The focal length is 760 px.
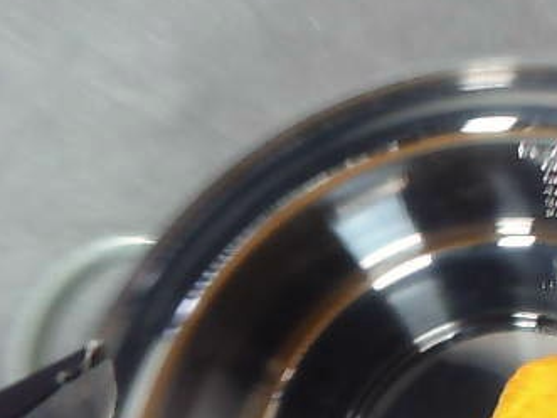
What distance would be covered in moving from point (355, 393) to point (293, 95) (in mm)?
191

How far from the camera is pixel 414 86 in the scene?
0.733 feet

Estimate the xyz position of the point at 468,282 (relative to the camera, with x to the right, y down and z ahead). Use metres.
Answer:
(0.069, 0.027, 0.271)

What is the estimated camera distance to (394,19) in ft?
1.374

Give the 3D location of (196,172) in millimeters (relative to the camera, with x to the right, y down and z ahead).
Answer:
(-44, -19, 416)

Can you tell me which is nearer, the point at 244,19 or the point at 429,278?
the point at 429,278

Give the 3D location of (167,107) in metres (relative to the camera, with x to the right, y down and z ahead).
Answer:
(-0.062, -0.058, 0.444)

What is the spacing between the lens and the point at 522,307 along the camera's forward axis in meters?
0.272

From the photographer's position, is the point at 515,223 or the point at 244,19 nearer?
the point at 515,223

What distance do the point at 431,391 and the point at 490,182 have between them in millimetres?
86

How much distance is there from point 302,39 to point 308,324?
0.721 feet

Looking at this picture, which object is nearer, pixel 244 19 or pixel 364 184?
pixel 364 184

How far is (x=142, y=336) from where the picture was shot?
225 mm

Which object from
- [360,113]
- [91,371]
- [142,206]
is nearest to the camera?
[91,371]

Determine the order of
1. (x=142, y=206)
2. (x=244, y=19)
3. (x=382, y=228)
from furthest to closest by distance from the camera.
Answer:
1. (x=244, y=19)
2. (x=142, y=206)
3. (x=382, y=228)

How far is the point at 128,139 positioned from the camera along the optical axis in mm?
443

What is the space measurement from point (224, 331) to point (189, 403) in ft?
0.078

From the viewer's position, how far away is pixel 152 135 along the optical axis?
1.439 feet

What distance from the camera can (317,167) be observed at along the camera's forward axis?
0.232 metres

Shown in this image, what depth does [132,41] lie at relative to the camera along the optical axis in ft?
1.571

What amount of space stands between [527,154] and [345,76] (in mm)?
198

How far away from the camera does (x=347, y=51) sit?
41.9cm

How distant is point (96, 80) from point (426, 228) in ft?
0.923
